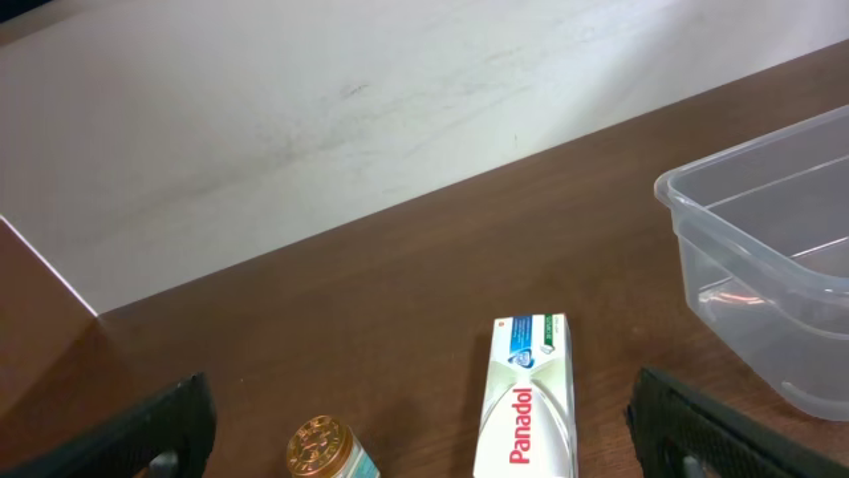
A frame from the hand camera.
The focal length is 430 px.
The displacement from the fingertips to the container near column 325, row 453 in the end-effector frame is 0.052 m left, 0.131 m down and 0.085 m forward.
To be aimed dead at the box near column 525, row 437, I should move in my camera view down.
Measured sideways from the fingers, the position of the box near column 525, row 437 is 0.056 m right.
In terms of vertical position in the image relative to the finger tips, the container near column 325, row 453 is further down.
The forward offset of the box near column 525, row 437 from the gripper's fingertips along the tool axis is 0.092 m.
